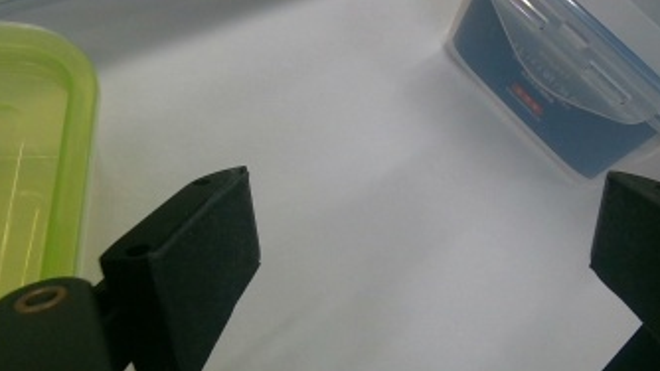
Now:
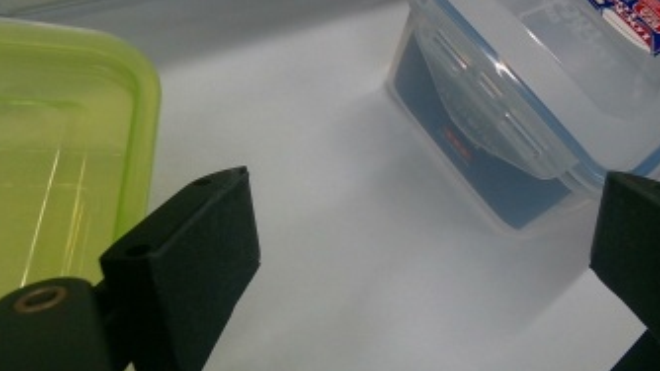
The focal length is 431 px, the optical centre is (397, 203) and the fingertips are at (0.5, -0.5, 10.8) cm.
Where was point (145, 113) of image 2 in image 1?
[80, 111]
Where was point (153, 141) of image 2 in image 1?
[89, 140]
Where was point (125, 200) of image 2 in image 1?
[59, 205]
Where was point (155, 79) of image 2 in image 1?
[89, 74]
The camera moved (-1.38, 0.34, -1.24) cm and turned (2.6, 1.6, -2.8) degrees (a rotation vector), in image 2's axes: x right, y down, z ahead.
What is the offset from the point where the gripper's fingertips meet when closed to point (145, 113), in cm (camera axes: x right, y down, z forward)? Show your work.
Same point in image 1: (80, 111)
Lens distortion: small
With the camera's turn undone = (80, 111) rotated by (-2.6, -1.6, 2.8) degrees = (69, 114)
Parallax in x = 69 - 145 = -76 px
Pixels from centre = 69 - 397 = -328 px
Depth = (focal length * move right - pixels from centre * move ahead) / parallax = (431 * (-1.38) - (-328) * (-1.24)) / (-76) = (-594.78 - 406.72) / (-76) = -1001.5 / (-76) = 13.2 cm
Right of the camera = (x - centre x) * depth / focal length = (145 - 397) * 13.2 / 431 = -7.7 cm
Down from the camera = (y - centre y) * depth / focal length = (113 - 203) * 13.2 / 431 = -2.8 cm
From the fingertips = (right, down, depth) - fingertips = (-7.7, -2.8, 13.2) - (0.5, -0.5, 10.8) = (-8.2, -2.3, 2.4) cm
Would closing now pinch that exact spot? no
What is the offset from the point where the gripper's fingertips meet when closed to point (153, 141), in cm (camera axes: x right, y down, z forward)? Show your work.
Same point in image 1: (89, 140)
Lens distortion: small
With the camera's turn undone = (89, 140) rotated by (-2.6, -1.6, 2.8) degrees = (76, 143)
Parallax in x = 76 - 153 = -77 px
Pixels from centre = 76 - 397 = -321 px
Depth = (focal length * move right - pixels from centre * move ahead) / parallax = (431 * (-1.38) - (-321) * (-1.24)) / (-77) = (-594.78 - 398.04) / (-77) = -992.82 / (-77) = 12.9 cm
Right of the camera = (x - centre x) * depth / focal length = (153 - 397) * 12.9 / 431 = -7.3 cm
Down from the camera = (y - centre y) * depth / focal length = (141 - 203) * 12.9 / 431 = -1.9 cm
From the fingertips = (right, down, depth) - fingertips = (-7.3, -1.9, 12.9) - (0.5, -0.5, 10.8) = (-7.8, -1.4, 2.1) cm
Would closing now pinch that exact spot? no
